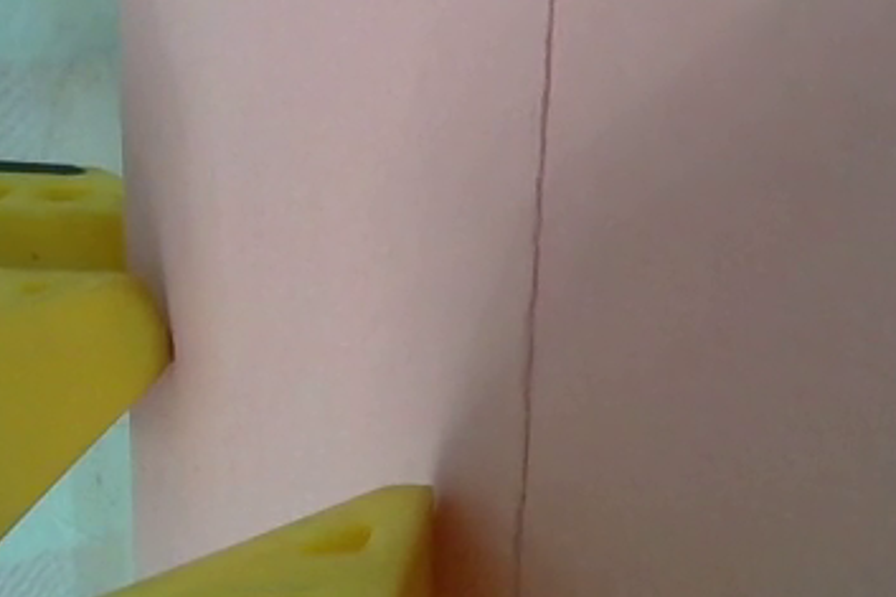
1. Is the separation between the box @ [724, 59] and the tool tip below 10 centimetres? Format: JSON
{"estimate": true}
